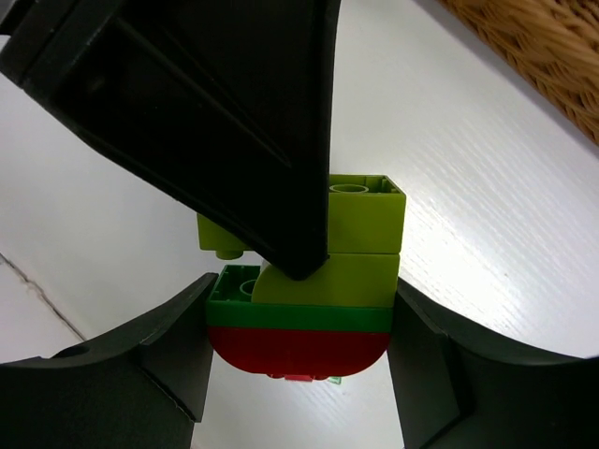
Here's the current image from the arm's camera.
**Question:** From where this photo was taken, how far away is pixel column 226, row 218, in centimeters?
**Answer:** 9.6 cm.

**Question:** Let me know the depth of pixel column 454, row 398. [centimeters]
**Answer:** 7.6 cm.

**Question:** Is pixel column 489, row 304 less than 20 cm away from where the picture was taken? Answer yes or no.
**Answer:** No.

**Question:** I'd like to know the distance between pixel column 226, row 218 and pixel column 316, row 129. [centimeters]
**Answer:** 3.2 cm.

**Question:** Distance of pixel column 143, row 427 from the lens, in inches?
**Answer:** 3.0 in.

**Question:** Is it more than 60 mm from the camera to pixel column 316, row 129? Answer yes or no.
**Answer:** Yes.

